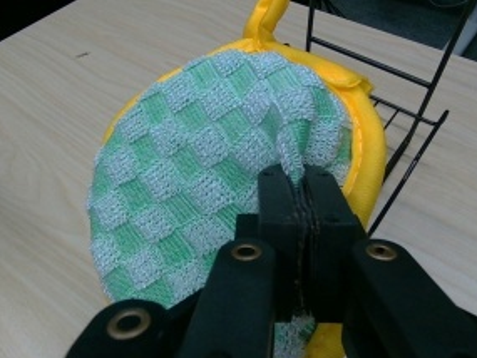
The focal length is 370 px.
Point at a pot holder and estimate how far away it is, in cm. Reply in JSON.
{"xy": [260, 107], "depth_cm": 12.3}
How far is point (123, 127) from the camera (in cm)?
15.0
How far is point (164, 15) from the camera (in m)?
0.454
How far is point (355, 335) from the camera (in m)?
0.072
